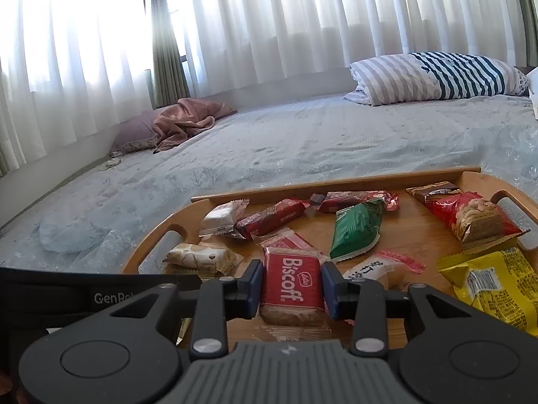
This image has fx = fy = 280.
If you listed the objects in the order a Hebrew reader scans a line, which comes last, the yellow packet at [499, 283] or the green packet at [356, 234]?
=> the green packet
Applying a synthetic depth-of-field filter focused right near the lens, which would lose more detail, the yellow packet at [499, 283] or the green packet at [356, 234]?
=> the green packet
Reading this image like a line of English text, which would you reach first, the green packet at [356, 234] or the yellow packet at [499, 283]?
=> the green packet
